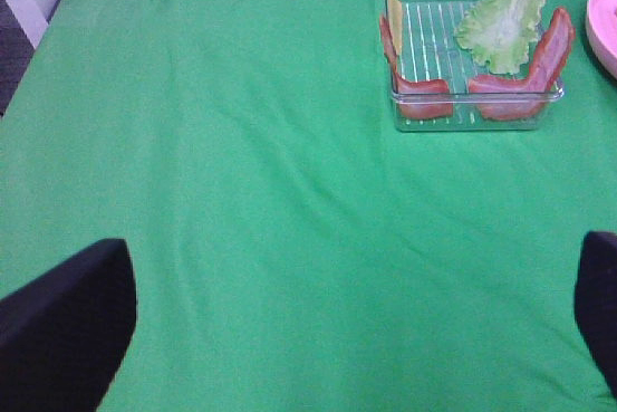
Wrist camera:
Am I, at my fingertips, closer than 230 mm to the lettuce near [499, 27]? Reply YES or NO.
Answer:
NO.
